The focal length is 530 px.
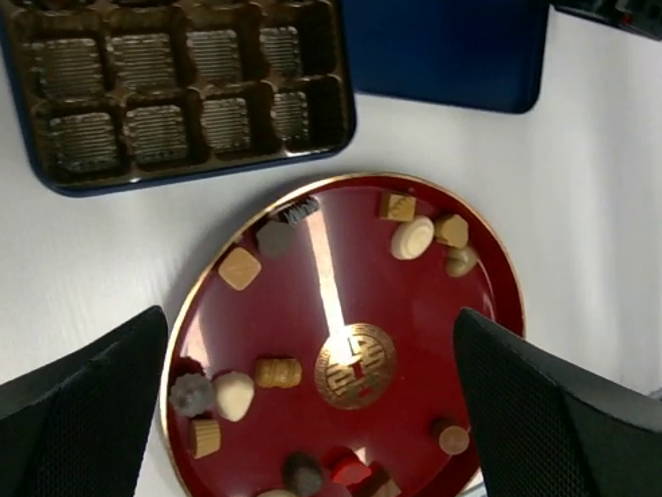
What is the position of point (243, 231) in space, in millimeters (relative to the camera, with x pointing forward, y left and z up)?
(348, 58, 11)

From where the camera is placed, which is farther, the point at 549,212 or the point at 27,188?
the point at 549,212

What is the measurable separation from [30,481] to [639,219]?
584 millimetres

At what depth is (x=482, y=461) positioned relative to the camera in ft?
0.41

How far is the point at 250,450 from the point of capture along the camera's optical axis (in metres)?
0.39

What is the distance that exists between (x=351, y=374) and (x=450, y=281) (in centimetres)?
11.3

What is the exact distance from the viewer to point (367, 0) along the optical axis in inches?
14.89

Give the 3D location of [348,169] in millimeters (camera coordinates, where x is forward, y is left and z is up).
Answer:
(390, -13, 58)

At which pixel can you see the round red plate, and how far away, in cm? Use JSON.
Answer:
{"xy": [427, 332], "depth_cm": 43.6}

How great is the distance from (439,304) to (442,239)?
58 mm

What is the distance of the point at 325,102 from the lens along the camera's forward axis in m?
0.34

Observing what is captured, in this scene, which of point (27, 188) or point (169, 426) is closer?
point (27, 188)

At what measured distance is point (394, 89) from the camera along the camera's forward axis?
0.40m

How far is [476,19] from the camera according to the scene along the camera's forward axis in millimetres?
419

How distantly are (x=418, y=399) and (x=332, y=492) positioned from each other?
0.10 meters

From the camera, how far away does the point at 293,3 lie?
1.031ft

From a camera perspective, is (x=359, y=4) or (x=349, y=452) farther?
(x=349, y=452)

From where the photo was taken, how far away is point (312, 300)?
38.8 cm

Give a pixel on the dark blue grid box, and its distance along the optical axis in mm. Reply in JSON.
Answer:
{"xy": [159, 63], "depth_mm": 321}
